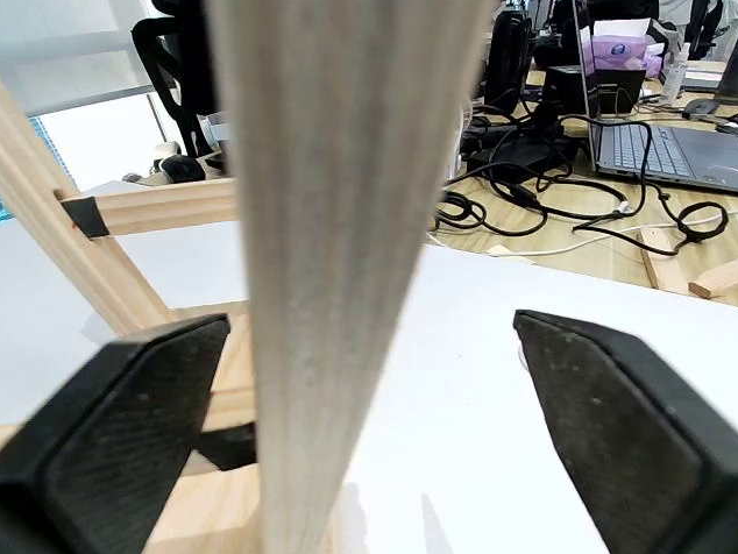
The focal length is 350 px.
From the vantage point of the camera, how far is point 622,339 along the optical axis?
65 mm

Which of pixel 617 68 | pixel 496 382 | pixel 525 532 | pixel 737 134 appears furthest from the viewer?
pixel 617 68

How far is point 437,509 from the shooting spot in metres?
0.188

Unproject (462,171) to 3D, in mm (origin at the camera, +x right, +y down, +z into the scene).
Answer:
(162, -181, 622)

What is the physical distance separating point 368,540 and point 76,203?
236mm

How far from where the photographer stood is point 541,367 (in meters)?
0.083

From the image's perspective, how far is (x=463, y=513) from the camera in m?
0.185

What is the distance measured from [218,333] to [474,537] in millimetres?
175

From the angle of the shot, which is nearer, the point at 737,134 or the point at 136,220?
the point at 136,220

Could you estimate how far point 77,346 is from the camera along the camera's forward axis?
1.018 feet

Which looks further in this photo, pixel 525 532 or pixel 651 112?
pixel 651 112

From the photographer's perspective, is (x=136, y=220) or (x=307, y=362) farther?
(x=136, y=220)

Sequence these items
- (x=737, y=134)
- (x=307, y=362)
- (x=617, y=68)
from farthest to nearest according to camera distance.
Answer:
(x=617, y=68) > (x=737, y=134) > (x=307, y=362)

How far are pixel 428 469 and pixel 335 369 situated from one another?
0.174 m

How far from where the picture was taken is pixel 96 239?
20.6cm

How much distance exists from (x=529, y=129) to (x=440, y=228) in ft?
1.238

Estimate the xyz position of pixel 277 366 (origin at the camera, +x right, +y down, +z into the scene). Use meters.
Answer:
(-0.018, 0.017, 0.068)

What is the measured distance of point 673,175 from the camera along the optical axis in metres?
0.533

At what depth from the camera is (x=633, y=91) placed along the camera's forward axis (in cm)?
87.5

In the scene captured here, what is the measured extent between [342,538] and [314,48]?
214 mm

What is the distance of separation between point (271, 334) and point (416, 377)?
8.42 inches

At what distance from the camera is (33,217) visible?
0.182m

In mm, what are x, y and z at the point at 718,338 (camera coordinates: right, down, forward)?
(277, 48, 275)
